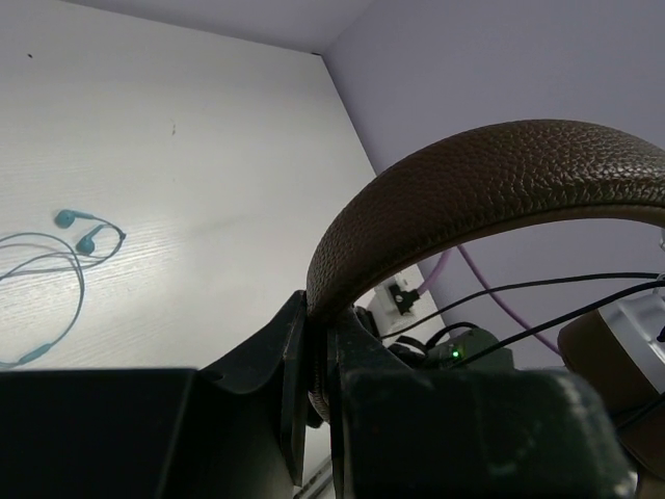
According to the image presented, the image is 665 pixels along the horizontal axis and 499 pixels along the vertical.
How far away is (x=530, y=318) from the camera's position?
31.45 inches

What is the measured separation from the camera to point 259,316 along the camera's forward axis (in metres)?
0.567

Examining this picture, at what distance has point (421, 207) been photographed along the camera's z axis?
0.094 m

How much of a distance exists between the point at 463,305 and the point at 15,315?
0.768 metres

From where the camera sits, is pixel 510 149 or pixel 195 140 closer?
pixel 510 149

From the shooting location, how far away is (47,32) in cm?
49.2

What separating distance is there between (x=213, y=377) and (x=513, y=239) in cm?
80.3

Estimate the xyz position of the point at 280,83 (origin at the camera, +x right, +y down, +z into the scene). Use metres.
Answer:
(-0.107, -0.332, 0.783)

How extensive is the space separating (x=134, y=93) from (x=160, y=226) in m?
0.196

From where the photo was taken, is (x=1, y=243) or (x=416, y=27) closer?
(x=1, y=243)

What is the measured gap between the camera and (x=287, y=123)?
2.489 feet

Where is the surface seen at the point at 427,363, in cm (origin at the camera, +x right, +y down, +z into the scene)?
(8.6, 10.1, 37.8)

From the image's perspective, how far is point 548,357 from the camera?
31.16 inches

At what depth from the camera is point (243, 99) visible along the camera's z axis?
0.696 m

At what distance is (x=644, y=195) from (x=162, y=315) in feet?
1.571

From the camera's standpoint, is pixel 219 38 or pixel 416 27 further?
pixel 416 27

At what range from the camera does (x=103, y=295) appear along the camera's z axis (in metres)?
0.435

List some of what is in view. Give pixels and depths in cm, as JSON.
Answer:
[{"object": "headband", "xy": [488, 177], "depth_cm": 9.0}]
